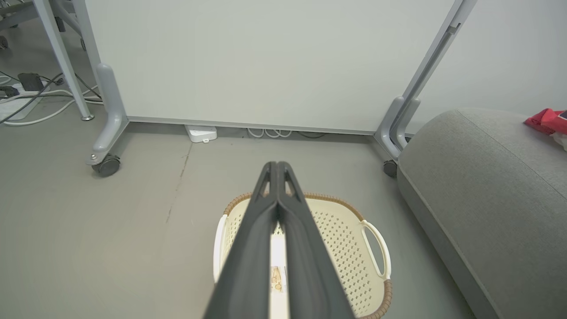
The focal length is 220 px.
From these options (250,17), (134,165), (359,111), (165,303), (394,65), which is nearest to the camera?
(165,303)

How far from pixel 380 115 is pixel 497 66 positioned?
455 millimetres

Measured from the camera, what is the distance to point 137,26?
1.721 feet

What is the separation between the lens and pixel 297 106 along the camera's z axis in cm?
75.1

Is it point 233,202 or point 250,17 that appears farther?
point 250,17

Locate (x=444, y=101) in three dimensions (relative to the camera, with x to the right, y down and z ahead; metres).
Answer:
(0.639, -0.204, 0.838)

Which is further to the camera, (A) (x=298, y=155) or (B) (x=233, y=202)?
(A) (x=298, y=155)

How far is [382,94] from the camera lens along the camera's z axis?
0.77 meters

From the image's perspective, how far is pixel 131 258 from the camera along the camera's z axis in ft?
1.48

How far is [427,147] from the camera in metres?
0.58

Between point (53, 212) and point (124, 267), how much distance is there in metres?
0.24

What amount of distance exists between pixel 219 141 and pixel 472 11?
907mm

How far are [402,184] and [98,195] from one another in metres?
0.86

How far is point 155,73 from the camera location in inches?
23.84

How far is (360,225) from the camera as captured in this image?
449 millimetres

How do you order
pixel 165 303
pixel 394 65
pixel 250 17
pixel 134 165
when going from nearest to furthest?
1. pixel 165 303
2. pixel 250 17
3. pixel 134 165
4. pixel 394 65

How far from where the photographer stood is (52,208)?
0.49 meters

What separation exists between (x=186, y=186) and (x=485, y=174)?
2.349 feet

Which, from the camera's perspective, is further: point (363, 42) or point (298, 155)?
point (298, 155)

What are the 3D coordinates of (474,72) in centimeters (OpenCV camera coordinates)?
(70.5, -29.5, 76.5)

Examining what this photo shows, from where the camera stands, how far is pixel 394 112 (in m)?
0.83

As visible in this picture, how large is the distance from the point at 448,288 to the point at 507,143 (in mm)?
375

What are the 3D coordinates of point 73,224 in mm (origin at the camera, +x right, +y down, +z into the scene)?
(-479, 164, 476)
